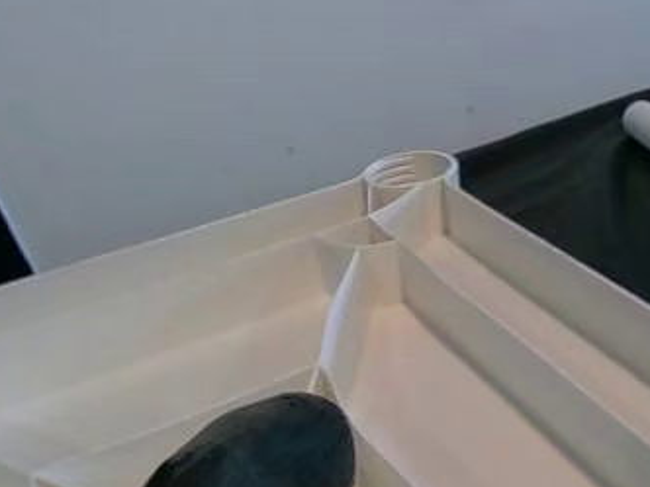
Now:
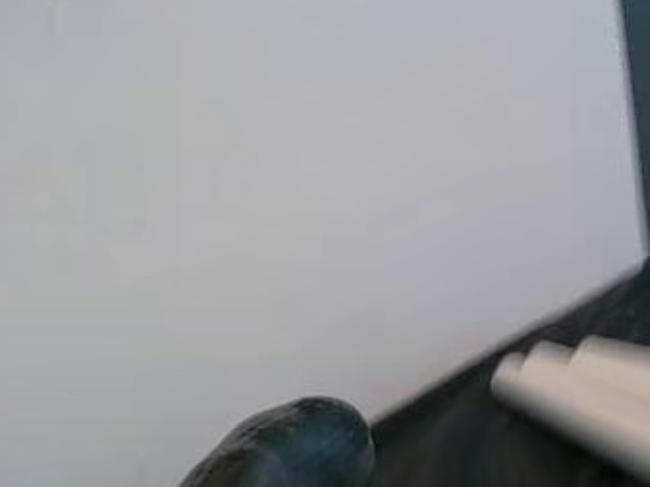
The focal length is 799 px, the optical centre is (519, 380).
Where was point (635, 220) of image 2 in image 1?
out of view
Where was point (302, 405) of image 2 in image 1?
on the gripper
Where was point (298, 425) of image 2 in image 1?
on the gripper
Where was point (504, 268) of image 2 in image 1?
out of view
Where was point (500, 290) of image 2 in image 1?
out of view
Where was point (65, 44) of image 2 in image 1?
out of view
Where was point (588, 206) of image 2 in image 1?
out of view
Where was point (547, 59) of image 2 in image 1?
out of view
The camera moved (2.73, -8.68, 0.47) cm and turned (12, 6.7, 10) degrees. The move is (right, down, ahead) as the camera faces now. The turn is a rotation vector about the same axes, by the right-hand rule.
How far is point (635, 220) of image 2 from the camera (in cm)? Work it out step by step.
Same point in image 1: out of view, so can't triangulate
Depth by eye ≈ 88.5 cm
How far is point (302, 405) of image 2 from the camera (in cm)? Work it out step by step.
Same point in image 1: it moves with the camera, so can't triangulate
Depth by eye ≈ 9.1 cm
